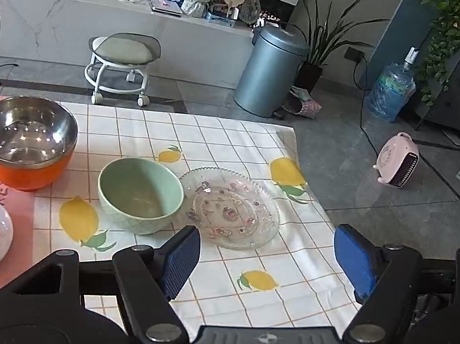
### When sorting by increasing size, is it an error if the grey bin at (279, 52) comes later than the orange steel-lined bowl at (26, 135)?
(a) no (b) yes
a

### Which half of the photo could be discarded by mistake without losing the orange steel-lined bowl at (26, 135), left or right?
(a) left (b) right
b

